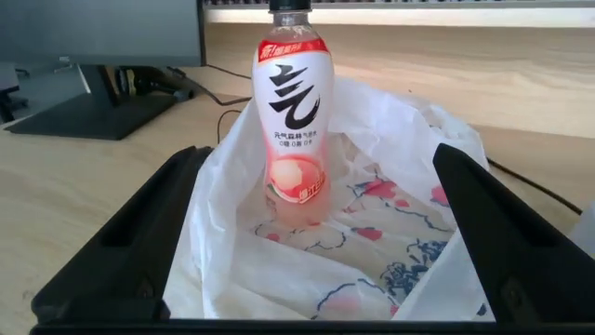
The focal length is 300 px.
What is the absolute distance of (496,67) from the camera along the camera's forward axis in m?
0.45

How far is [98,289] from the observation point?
0.06 meters

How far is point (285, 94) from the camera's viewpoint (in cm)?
22.5

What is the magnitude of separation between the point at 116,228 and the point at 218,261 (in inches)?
6.26

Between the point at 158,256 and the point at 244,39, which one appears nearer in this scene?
the point at 158,256

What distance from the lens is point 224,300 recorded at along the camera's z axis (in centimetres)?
21.4

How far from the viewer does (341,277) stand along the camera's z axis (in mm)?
246

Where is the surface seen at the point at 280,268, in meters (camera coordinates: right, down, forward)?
(-0.014, 0.084, 0.257)

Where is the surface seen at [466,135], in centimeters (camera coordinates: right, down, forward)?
(18.5, -3.6, 33.0)

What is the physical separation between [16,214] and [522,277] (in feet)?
1.51

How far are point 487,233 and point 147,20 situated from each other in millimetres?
530

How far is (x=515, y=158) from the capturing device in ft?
1.34

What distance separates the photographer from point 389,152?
370 millimetres

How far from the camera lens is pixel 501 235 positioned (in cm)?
8.3

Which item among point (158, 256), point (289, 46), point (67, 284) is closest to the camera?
point (67, 284)

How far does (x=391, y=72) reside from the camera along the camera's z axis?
1.660 ft

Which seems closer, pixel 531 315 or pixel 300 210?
pixel 531 315

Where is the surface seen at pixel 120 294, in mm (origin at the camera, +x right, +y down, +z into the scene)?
(-38, 27, 66)

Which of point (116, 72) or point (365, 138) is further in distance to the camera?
point (116, 72)

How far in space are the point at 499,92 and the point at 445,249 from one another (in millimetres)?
357

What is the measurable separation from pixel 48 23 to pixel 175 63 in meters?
0.24

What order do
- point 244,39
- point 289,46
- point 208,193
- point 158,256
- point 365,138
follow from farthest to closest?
1. point 244,39
2. point 365,138
3. point 208,193
4. point 289,46
5. point 158,256

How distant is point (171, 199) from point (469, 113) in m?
0.52
